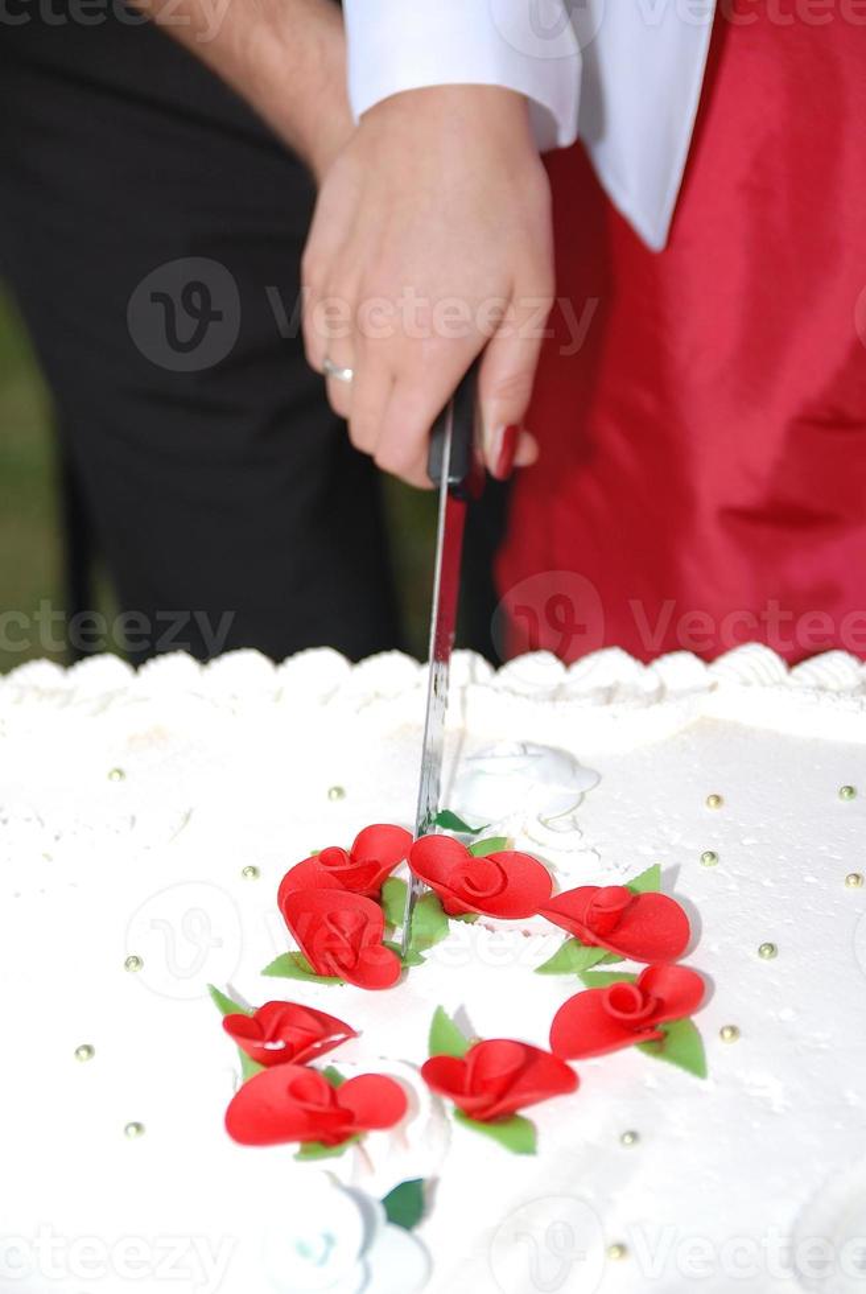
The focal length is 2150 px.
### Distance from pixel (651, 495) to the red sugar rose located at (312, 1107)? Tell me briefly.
318 millimetres or so.

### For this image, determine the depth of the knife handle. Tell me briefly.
652 millimetres or so.

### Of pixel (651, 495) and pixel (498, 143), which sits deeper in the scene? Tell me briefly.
Pixel (651, 495), I'd say.

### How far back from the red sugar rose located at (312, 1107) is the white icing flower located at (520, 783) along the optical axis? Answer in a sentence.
It's 113 millimetres farther away.

